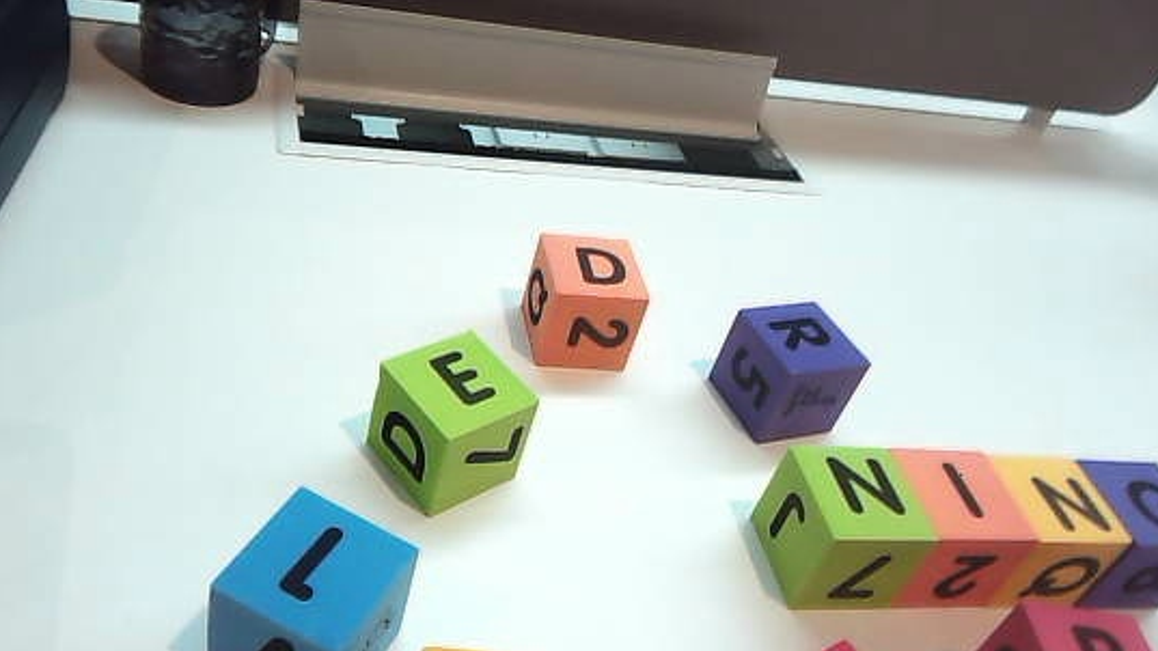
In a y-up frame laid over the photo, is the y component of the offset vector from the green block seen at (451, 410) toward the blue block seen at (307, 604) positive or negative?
Negative

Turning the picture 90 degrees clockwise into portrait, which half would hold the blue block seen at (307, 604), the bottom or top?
Top

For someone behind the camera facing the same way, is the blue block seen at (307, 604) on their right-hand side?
No

